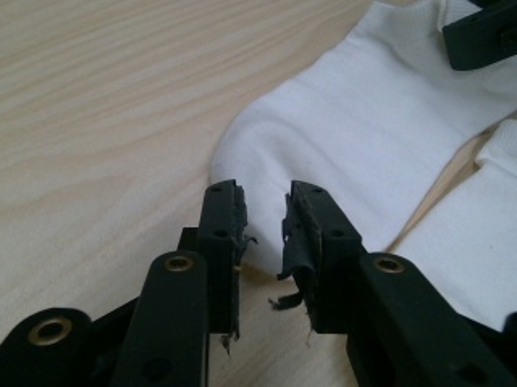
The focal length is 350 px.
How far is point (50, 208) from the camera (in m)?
0.122
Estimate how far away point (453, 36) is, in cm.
16.0
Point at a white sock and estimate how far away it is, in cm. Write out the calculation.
Position in the image: (361, 126)
Opposite edges: (305, 71), (428, 188)
Apparent span = sqrt((428 - 305)^2 + (188 - 71)^2) = 170 px
True span ≈ 7.9 cm
Depth = focal length * true span / apparent span = 350 * 7.9 / 170 = 16.3 cm
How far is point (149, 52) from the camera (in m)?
0.169
